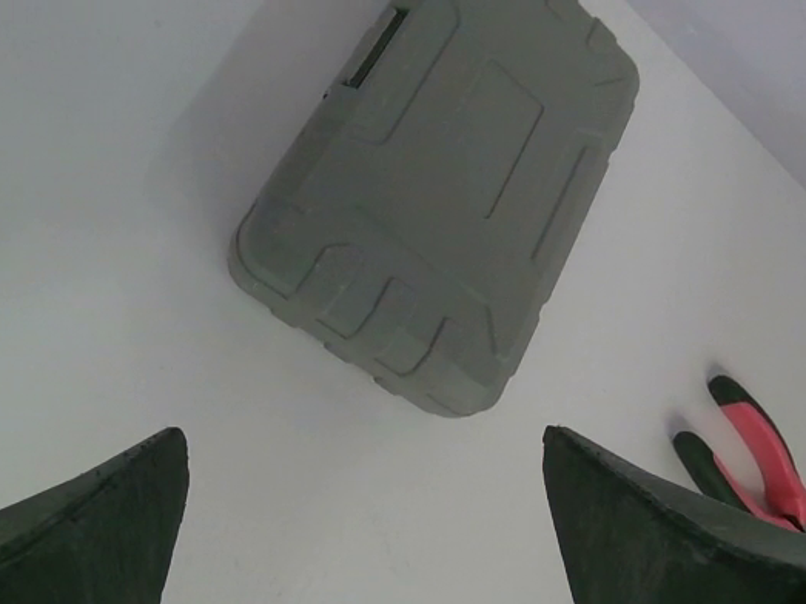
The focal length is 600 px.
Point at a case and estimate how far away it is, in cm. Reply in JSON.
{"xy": [407, 234], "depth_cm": 22.2}
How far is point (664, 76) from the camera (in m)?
0.364
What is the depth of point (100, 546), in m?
0.102
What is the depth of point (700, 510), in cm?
9.2
